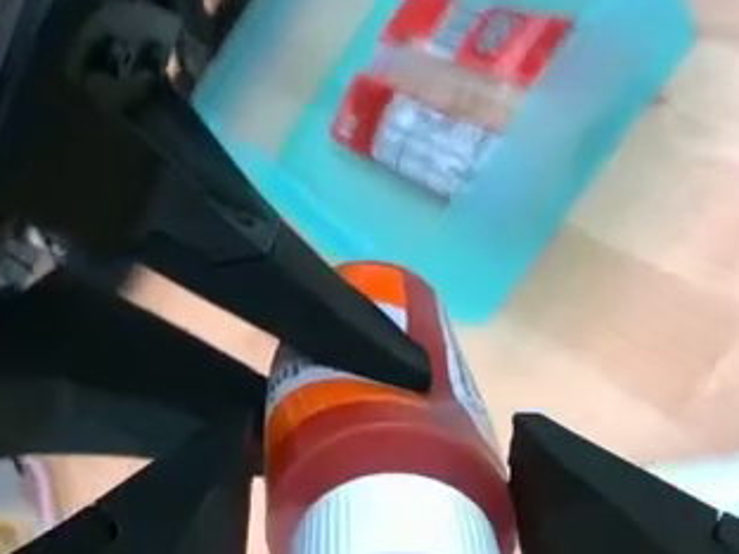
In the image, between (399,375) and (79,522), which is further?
(399,375)

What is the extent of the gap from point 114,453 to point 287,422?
0.034 m

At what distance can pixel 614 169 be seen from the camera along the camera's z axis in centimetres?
34.4

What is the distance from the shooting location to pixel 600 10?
0.302 metres

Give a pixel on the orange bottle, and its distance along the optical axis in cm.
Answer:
[384, 495], 9.1 cm

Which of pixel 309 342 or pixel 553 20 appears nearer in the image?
pixel 309 342

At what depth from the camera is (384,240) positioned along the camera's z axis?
16.65 inches

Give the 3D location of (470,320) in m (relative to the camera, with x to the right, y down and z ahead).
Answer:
(0.045, 0.021, 0.359)

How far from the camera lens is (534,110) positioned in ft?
1.007

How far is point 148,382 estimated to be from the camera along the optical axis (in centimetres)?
12.7

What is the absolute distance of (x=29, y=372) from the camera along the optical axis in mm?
116

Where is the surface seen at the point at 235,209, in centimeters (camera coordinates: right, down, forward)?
(-2.1, -1.0, 11.8)

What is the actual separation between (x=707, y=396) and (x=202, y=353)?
0.207m

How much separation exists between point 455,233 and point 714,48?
134 millimetres

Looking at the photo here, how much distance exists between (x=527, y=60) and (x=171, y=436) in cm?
30.6

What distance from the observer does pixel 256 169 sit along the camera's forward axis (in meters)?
0.494

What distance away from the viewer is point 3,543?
525 mm
